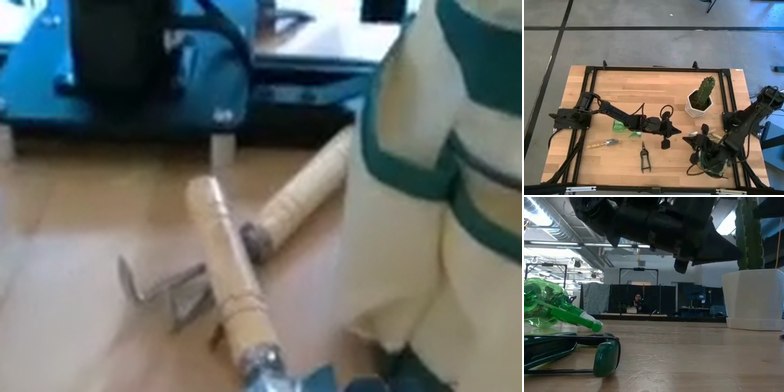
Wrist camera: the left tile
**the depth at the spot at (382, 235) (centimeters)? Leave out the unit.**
24.6

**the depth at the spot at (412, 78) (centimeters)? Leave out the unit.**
23.9

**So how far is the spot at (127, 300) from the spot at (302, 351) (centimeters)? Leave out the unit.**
7.2

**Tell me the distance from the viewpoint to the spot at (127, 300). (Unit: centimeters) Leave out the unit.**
32.2

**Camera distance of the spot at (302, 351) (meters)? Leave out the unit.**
0.300

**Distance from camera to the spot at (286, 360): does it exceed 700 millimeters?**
no

